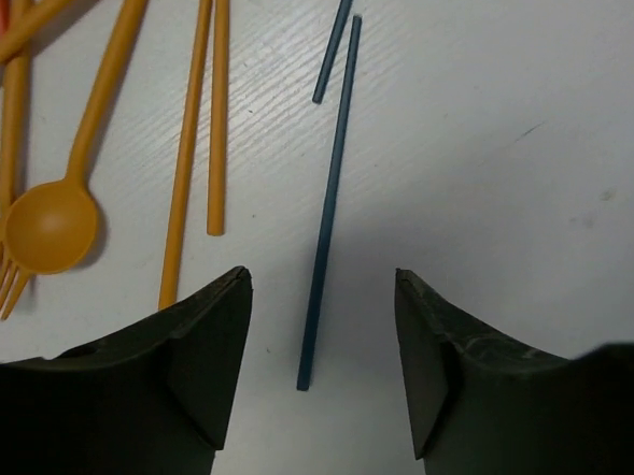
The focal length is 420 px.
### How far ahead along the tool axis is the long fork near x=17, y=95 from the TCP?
Approximately 3.5 inches.

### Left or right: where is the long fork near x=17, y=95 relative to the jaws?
Left.

